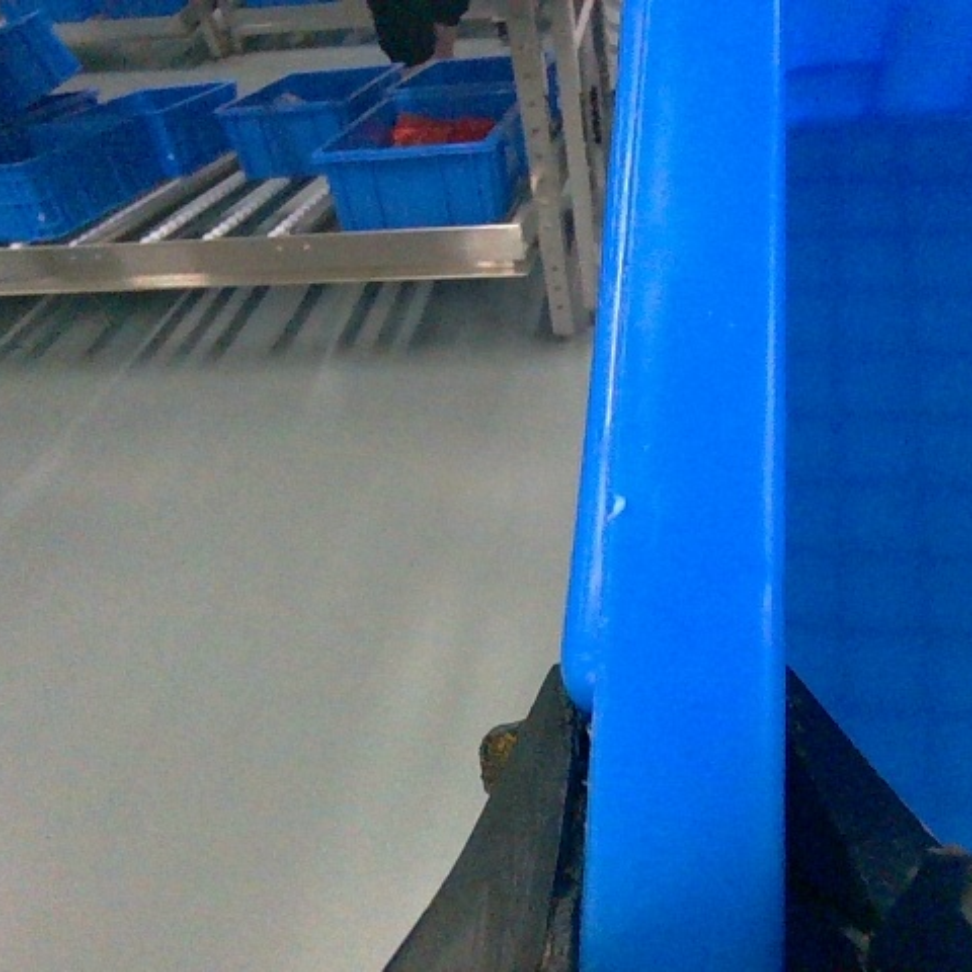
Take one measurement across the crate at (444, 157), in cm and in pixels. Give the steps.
Physical size ≈ 39.3 cm
Endpoints: (319, 164), (523, 153)
Apparent size = √((523 - 319)² + (164 - 153)²) = 204 px
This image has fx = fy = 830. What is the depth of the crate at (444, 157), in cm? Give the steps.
Depth = focal length · physical size / apparent size = 830 · 39.3 / 204 = 159.9 cm
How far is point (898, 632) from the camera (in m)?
0.217
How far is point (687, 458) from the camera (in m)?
0.072
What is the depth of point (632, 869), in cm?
6.3
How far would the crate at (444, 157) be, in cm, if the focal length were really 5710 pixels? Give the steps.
Depth = focal length · physical size / apparent size = 5710 · 39.3 / 204 = 1100.0 cm
